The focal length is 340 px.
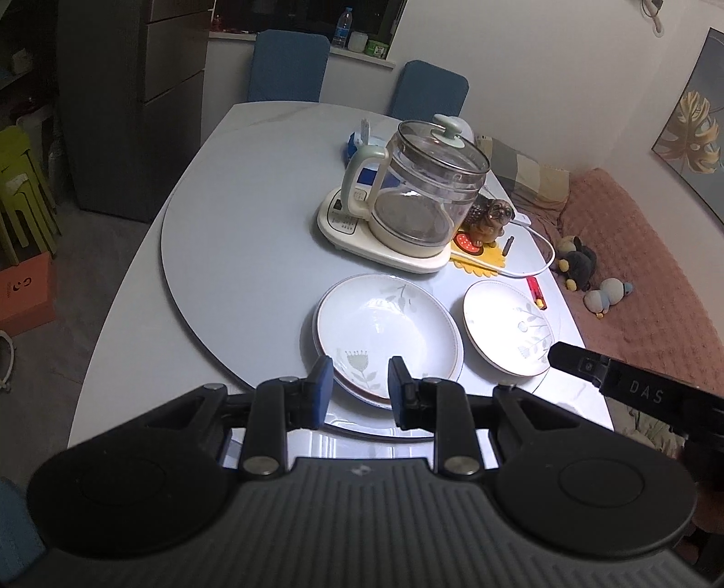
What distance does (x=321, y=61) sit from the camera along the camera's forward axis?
1353 mm

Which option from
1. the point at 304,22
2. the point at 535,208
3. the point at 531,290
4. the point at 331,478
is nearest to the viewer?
the point at 331,478

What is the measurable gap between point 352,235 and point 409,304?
145mm

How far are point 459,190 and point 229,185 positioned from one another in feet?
1.395

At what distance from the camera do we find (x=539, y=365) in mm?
508

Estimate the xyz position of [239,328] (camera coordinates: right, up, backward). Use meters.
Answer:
(-0.158, -0.045, -0.423)

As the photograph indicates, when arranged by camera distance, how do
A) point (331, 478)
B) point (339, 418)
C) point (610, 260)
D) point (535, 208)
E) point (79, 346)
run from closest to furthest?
1. point (331, 478)
2. point (339, 418)
3. point (79, 346)
4. point (610, 260)
5. point (535, 208)

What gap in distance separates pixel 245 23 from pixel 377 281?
168.2 centimetres

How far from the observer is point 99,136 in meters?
1.062

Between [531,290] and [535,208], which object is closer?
[531,290]

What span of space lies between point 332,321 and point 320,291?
86 mm

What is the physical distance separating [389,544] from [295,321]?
1.387 feet

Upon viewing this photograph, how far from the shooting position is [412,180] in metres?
0.453

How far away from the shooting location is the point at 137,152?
1.150 metres

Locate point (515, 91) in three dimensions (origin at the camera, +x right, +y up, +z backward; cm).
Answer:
(84.0, 110.1, -150.5)

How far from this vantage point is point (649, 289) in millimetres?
1207

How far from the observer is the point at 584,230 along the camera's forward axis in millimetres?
1636

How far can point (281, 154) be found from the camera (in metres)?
0.725

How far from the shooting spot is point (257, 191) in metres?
0.614

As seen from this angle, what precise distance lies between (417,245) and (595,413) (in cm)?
46.9

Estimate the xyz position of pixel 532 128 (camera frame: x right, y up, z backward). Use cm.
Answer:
(99.4, 95.8, -165.2)

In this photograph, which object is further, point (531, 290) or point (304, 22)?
point (304, 22)

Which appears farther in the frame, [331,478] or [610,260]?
[610,260]
